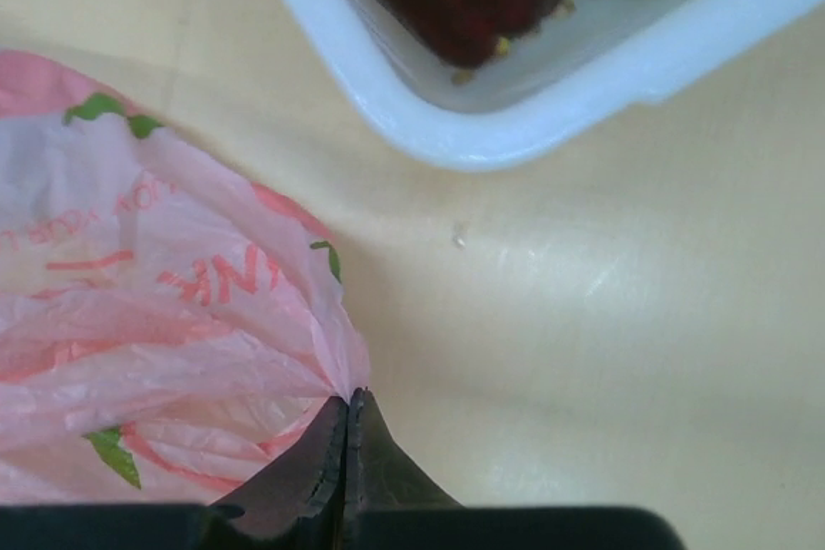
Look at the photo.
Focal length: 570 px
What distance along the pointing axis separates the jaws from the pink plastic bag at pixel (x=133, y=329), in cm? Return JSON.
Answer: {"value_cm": 7.0}
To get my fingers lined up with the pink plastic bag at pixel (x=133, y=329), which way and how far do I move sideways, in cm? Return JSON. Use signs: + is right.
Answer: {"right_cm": -9.3}
